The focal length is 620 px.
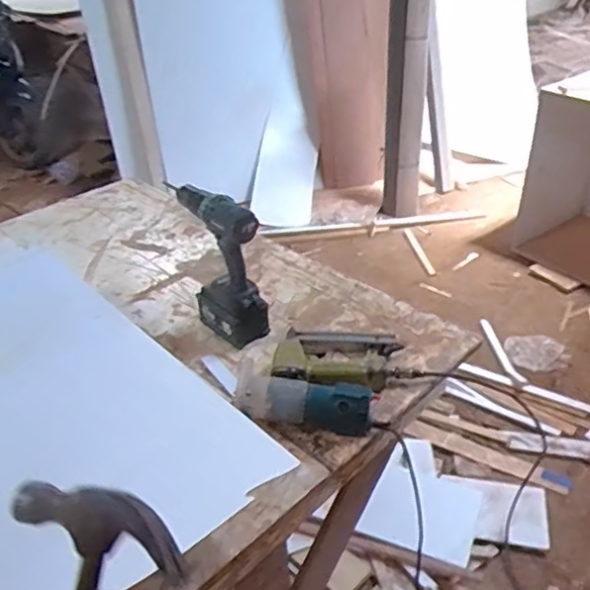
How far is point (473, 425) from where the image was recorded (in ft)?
6.622

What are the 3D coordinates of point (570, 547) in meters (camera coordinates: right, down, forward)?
(0.739, 0.678, 1.652)

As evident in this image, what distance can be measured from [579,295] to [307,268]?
1695mm

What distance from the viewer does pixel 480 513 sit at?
1.702 metres

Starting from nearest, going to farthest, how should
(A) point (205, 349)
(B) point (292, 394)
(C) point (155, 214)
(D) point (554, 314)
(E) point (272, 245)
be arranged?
(B) point (292, 394)
(A) point (205, 349)
(E) point (272, 245)
(C) point (155, 214)
(D) point (554, 314)

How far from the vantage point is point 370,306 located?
1.254 metres

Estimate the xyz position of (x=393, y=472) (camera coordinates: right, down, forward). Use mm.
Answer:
(247, 445, 1542)

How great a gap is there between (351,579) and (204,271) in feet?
2.752

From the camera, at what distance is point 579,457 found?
1.898 m

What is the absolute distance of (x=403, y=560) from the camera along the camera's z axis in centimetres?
156.6

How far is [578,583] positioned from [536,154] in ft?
5.781

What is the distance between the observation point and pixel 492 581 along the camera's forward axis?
1.566 m

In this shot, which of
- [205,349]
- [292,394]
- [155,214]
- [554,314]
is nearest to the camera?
[292,394]

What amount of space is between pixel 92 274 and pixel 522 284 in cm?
198.4

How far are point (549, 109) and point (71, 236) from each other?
1979 mm

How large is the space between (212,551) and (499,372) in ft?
5.396

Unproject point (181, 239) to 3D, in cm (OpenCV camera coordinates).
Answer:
(-28.5, -14.1, 155.0)

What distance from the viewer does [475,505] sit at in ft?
5.645

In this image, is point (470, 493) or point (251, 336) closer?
point (251, 336)

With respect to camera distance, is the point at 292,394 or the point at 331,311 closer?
the point at 292,394

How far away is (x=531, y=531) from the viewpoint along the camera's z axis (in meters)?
1.671

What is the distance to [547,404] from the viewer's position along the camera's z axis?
2.105 meters

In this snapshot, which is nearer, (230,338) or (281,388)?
(281,388)
